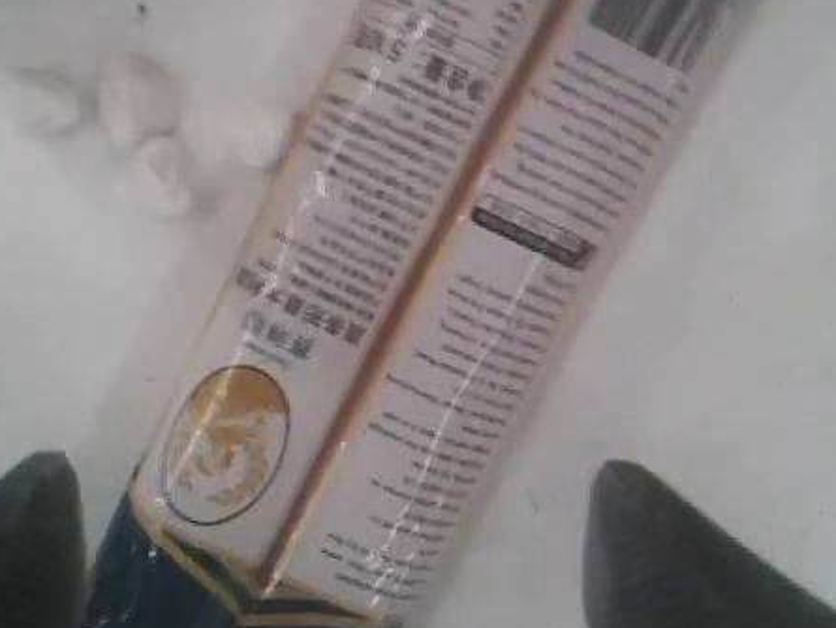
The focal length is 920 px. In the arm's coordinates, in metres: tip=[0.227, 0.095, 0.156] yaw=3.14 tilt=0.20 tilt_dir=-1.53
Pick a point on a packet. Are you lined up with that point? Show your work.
Packet: at (429, 245)
Where the gripper would land: (328, 332)
Gap right in the image ≈ 0.025 m
Gap up in the image ≈ 0.023 m
Image right, in the arm's axes = (cos(yaw), sin(yaw)) = (cos(3.14), sin(3.14)) = (-1.000, 0.002)
Image up, in the arm's axes = (-sin(yaw), cos(yaw)) = (-0.002, -1.000)
Move = gap right * image right + gap up * image up = 0.025 * (-1.000, 0.002) + 0.023 * (-0.002, -1.000) = (-0.025, -0.023) m
Target = tip + move = (0.227, 0.095) + (-0.025, -0.023) = (0.202, 0.072) m
Distance to move = sqrt((-0.025)^2 + (-0.023)^2) = 0.034 m
Lined up (within 0.02 m)? 0.034 >= 0.02, so no
